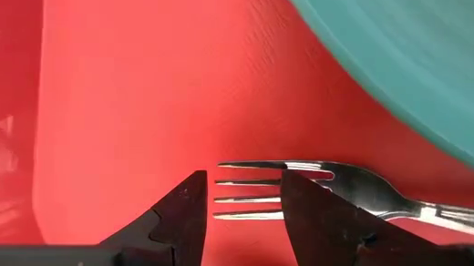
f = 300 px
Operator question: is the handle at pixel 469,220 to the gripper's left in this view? Nope.
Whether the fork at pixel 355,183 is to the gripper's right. Yep.
